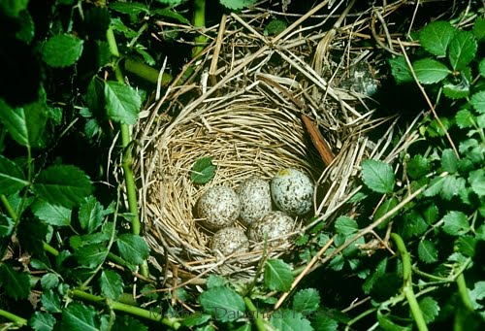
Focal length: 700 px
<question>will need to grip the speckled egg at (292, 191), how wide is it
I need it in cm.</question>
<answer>1.8cm</answer>
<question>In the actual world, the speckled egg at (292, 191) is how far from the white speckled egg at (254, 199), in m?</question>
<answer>0.021m</answer>
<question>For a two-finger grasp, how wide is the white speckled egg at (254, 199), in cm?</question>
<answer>1.4cm</answer>
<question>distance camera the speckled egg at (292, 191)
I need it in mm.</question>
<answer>298mm</answer>
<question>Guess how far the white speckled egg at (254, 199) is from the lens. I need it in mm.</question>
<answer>311mm</answer>
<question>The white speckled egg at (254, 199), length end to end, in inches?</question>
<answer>0.8in</answer>
